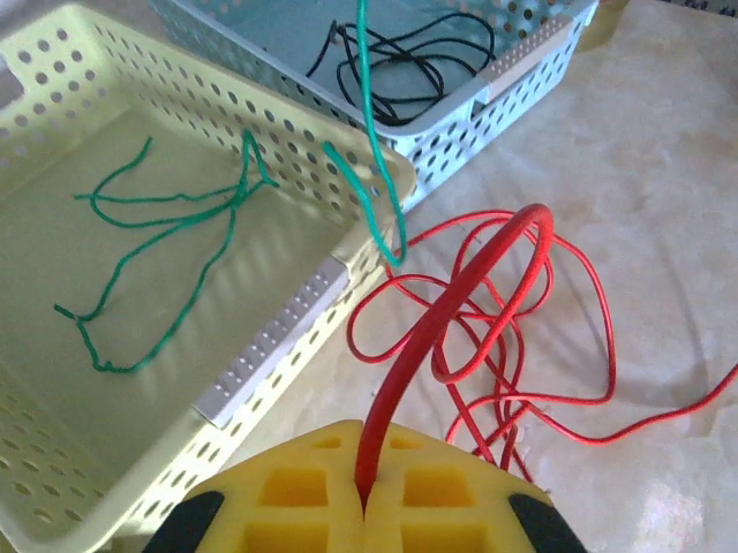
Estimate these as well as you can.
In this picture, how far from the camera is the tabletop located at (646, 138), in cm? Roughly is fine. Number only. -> 32
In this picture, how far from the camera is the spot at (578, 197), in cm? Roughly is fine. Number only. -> 30
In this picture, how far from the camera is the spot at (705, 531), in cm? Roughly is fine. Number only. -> 20
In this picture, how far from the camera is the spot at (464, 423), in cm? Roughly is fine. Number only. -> 23
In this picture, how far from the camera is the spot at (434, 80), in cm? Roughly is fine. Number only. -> 36
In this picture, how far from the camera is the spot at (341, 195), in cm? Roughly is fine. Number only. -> 27
